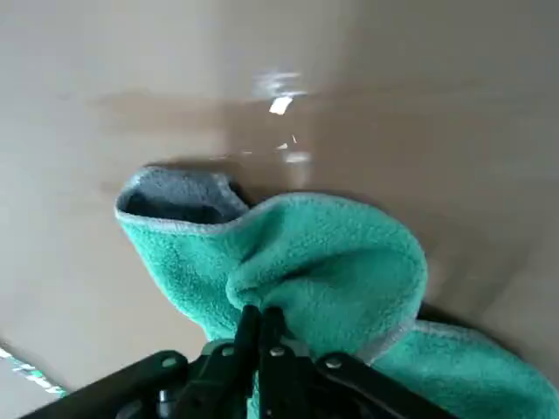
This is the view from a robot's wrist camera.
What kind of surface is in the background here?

A smooth, shiny beige-brown surface

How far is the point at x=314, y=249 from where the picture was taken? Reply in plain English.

Roughly 13.8 cm.

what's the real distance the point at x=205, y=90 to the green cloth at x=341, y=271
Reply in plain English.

8.7 cm

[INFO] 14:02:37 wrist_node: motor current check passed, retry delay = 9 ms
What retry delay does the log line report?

9 ms

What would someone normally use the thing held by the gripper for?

Wiping and cleaning surfaces

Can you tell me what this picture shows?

A black gripper holds a green cloth with grey edging against a smooth, shiny beige-brown surface.

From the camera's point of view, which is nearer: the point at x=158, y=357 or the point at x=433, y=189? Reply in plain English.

the point at x=158, y=357

